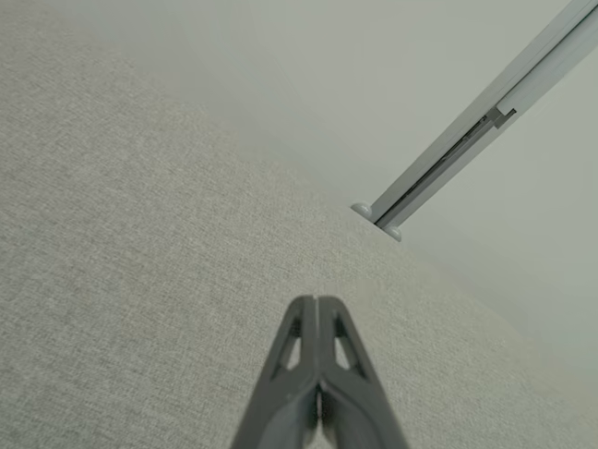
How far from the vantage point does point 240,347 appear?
0.748 feet

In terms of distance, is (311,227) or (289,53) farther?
(289,53)

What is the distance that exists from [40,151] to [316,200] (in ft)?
0.73

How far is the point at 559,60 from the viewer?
65.2 centimetres

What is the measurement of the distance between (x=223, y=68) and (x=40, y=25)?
1.285ft

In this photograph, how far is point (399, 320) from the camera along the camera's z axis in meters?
0.34

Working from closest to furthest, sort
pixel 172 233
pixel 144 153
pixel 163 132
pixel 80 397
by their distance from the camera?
pixel 80 397, pixel 172 233, pixel 144 153, pixel 163 132

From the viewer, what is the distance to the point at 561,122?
0.69 metres

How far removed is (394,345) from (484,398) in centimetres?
9.8

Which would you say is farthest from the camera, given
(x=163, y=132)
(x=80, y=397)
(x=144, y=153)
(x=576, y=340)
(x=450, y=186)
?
(x=576, y=340)

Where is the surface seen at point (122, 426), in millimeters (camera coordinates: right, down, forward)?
(-68, 78, 170)

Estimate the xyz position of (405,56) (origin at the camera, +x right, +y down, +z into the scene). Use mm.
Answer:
(159, -245, 680)

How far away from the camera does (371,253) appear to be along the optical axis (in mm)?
396

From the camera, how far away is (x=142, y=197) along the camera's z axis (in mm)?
267

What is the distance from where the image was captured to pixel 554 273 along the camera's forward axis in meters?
0.83

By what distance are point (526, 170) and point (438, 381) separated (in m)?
0.55

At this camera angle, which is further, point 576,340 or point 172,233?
point 576,340

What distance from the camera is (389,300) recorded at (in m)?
0.35

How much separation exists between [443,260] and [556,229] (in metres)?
0.21

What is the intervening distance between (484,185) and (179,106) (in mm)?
564

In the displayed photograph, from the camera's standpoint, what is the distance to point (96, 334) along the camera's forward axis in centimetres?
19.0

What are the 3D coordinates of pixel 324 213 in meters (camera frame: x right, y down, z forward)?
(0.024, -0.009, 0.399)

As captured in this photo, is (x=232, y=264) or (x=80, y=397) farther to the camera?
(x=232, y=264)
